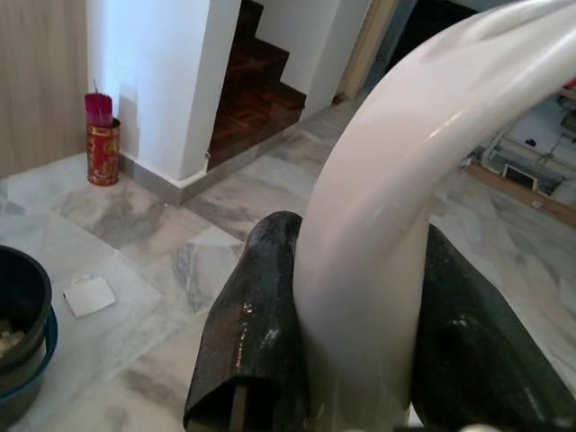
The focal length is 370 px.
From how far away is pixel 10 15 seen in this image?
3.032 feet

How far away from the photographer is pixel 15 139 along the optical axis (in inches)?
43.04

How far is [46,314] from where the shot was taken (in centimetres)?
59.3

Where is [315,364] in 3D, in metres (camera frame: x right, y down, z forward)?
(0.004, 0.026, 0.061)

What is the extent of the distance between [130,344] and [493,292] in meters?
0.952

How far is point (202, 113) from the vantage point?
114.8cm

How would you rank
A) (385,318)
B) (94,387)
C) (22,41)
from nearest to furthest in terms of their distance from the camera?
(385,318) < (94,387) < (22,41)

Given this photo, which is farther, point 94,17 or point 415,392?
point 94,17

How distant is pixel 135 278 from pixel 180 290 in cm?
12.7

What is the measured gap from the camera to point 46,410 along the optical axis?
74.8 centimetres

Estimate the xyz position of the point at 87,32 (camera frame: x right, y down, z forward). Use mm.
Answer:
(-633, -562, 1130)

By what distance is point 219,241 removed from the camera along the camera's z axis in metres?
1.210

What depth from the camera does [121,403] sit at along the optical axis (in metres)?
0.787

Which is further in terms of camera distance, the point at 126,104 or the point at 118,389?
the point at 126,104

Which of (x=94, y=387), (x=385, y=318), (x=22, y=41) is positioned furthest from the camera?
(x=22, y=41)

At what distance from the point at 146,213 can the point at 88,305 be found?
1.238 feet

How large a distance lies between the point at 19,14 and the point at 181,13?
411 millimetres

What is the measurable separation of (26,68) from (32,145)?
244 millimetres

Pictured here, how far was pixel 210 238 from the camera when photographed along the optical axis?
121.0 centimetres

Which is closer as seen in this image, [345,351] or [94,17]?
[345,351]

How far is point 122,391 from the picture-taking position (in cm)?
80.2

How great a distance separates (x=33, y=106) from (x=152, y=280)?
64.9cm

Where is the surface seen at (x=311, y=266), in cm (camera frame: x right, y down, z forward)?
(0.4, 0.9, 5.7)
